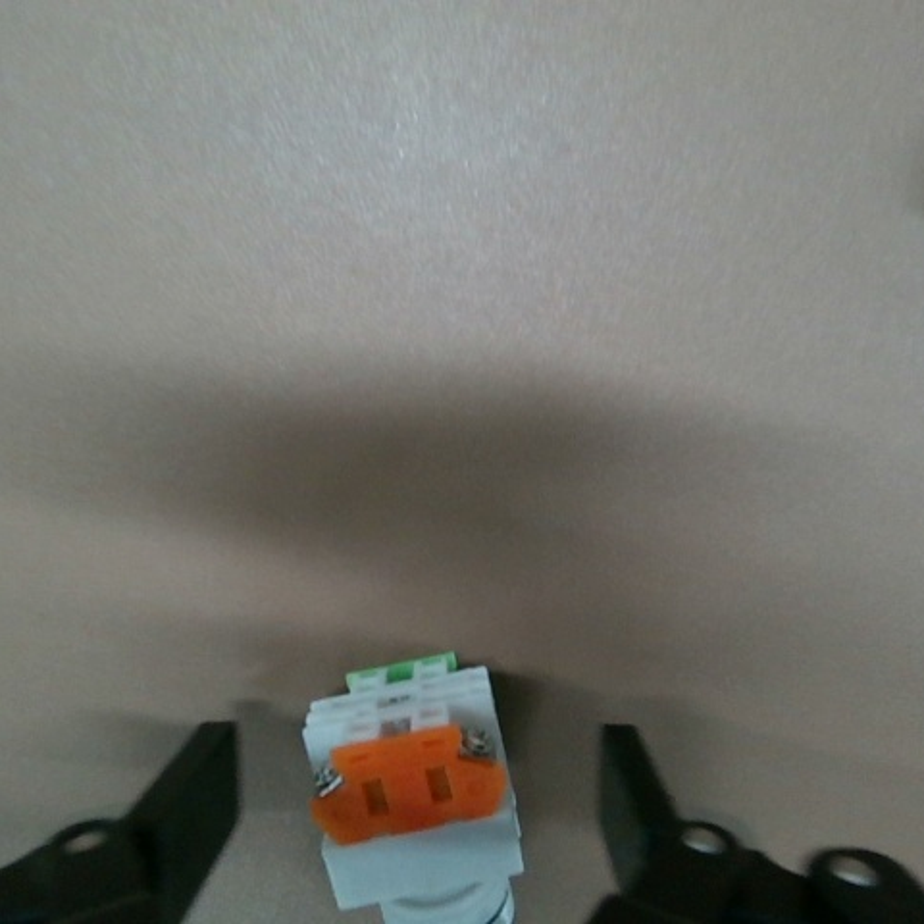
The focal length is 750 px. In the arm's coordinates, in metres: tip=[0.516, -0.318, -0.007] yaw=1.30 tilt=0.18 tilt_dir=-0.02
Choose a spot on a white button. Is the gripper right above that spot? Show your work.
White button: at (410, 797)
Where the gripper would land: (419, 752)
Offset right in the picture ~ -0.001 m
Offset up in the picture ~ 0.005 m, ignoring height (the point only appears below the landing spot because of the viewpoint)
Picture right, in the arm's axes = (cos(yaw), sin(yaw)) = (cos(1.30), sin(1.30)) = (0.267, 0.964)
Picture up, in the arm's axes = (-sin(yaw), cos(yaw)) = (-0.964, 0.267)
Move = offset right * picture right + offset up * picture up = -0.001 * (0.267, 0.964) + 0.005 * (-0.964, 0.267) = (-0.005, 0.000) m
Target = tip + move = (0.516, -0.318) + (-0.005, 0.000) = (0.511, -0.318) m
Distance to move = sqrt((-0.005)**2 + 0.000**2) = 0.005 m
Lined up (within 0.02 m)? 0.005 < 0.02, so yes
